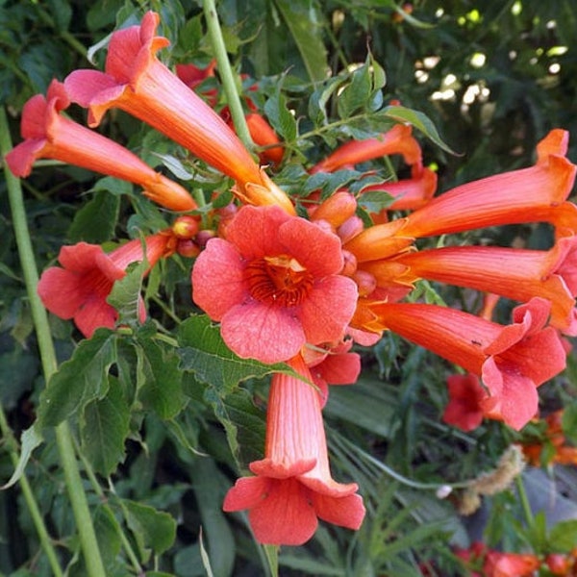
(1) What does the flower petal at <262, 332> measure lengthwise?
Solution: Based on the photo, the length of the flower petal at <262, 332> is estimated at 0.025 m.
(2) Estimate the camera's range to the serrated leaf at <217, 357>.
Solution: The serrated leaf at <217, 357> lies at roughly 0.355 m from the camera.
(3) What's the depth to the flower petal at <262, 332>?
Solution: The distance between the lens and the flower petal at <262, 332> is 0.341 m.
